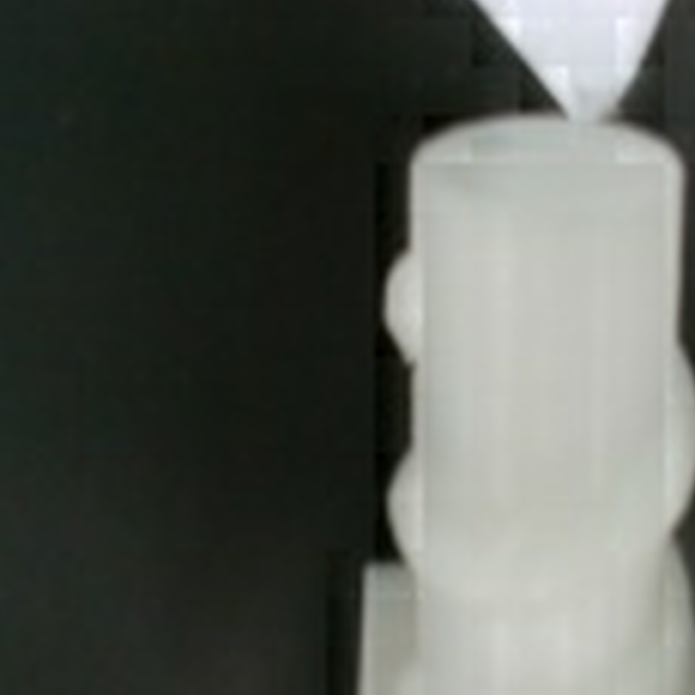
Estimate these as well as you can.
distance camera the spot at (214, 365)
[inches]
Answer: 3.8 inches.
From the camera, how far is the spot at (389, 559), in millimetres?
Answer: 99 millimetres.
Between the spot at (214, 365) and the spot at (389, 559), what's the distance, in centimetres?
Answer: 2.1 centimetres.
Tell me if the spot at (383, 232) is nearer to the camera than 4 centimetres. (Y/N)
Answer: N.
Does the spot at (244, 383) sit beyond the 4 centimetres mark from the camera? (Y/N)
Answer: Y.
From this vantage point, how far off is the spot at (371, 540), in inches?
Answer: 3.9 inches.
